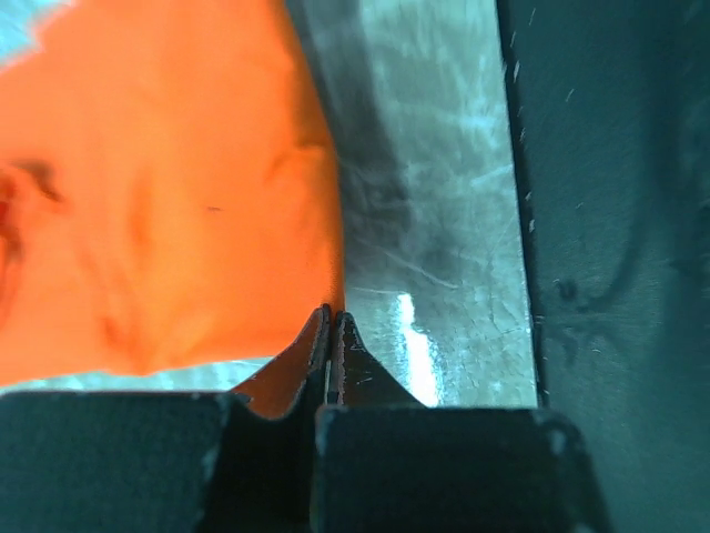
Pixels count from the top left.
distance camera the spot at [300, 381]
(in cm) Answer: Depth: 9 cm.
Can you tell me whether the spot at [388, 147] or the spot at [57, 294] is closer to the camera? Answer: The spot at [388, 147] is closer to the camera.
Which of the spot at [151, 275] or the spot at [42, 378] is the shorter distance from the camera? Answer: Looks like the spot at [151, 275].
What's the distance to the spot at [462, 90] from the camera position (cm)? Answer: Its depth is about 19 cm.
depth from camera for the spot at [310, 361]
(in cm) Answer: Close to 10 cm.
